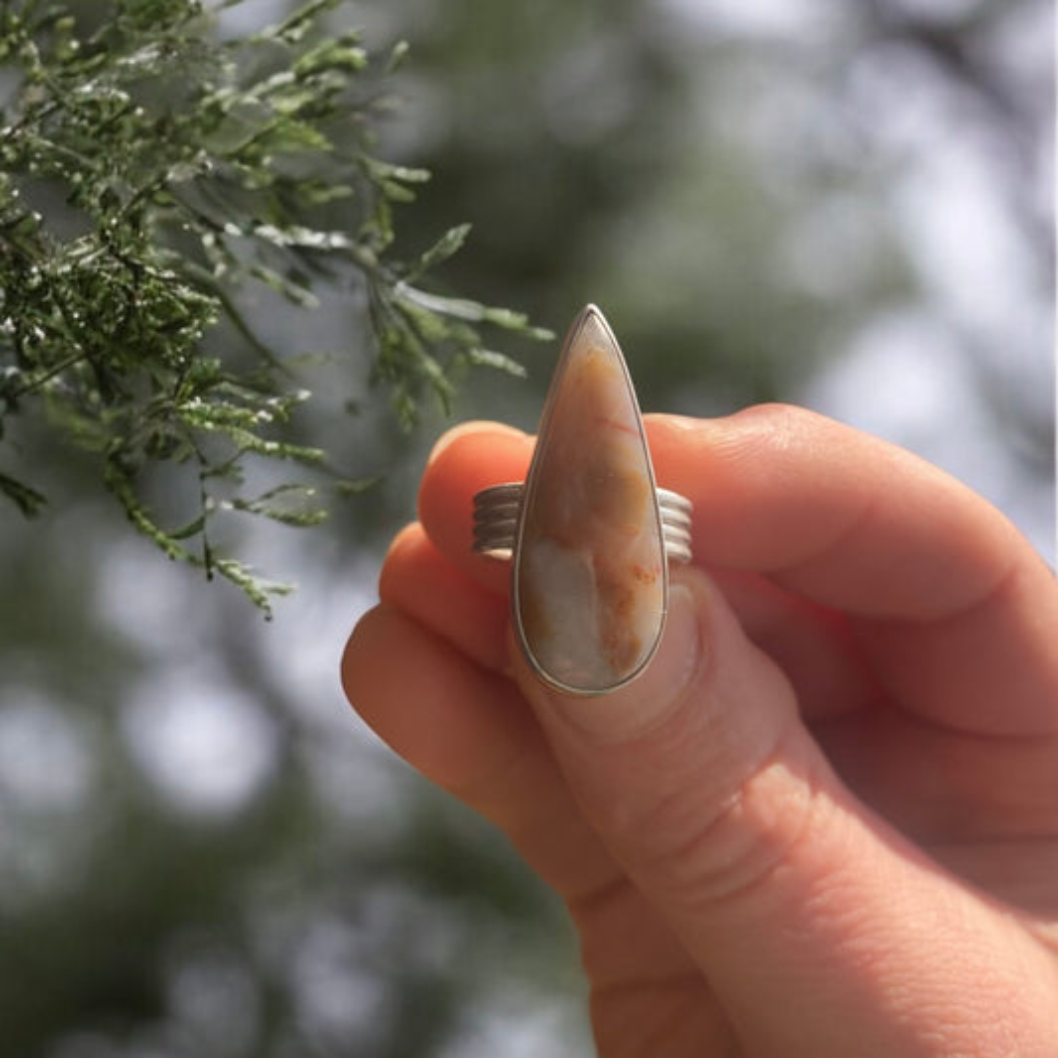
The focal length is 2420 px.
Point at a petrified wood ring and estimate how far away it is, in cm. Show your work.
Location: (586, 525)
Edges: (586, 691), (590, 306)
Apparent size = √((590 − 586)² + (691 − 306)²) = 385 px
Real size ≈ 3.7 cm
Depth = focal length × real size / apparent size = 2420 × 3.7 / 385 = 23.3 cm
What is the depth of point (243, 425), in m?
0.21
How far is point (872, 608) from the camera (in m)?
0.28
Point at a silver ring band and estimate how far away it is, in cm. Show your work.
Location: (511, 507)
Edges: (475, 519), (689, 525)
Apparent size = √((689 − 475)² + (525 − 519)²) = 214 px
Real size ≈ 2.1 cm
Depth = focal length × real size / apparent size = 2420 × 2.1 / 214 = 23.7 cm
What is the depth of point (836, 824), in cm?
25.6
